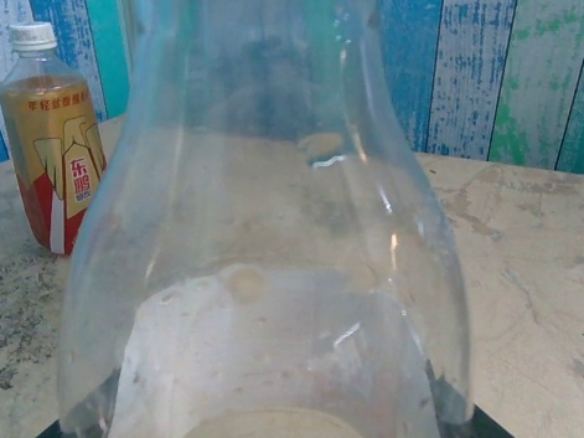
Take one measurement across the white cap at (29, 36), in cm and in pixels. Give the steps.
Actual size ≈ 3.1 cm
Edges: (10, 38), (54, 34)
Size in the image = √((54 − 10)² + (38 − 34)²) = 44 px
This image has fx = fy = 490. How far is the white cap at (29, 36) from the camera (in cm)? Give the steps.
Distance = focal length × actual size ÷ size in the image = 490 × 3.1 ÷ 44 = 34.5 cm
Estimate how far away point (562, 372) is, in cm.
28.8
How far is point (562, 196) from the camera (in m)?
0.495
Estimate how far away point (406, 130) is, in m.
0.669
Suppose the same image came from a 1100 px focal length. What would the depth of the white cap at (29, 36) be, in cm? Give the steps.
Distance = focal length × actual size ÷ size in the image = 1100 × 3.1 ÷ 44 = 77.5 cm
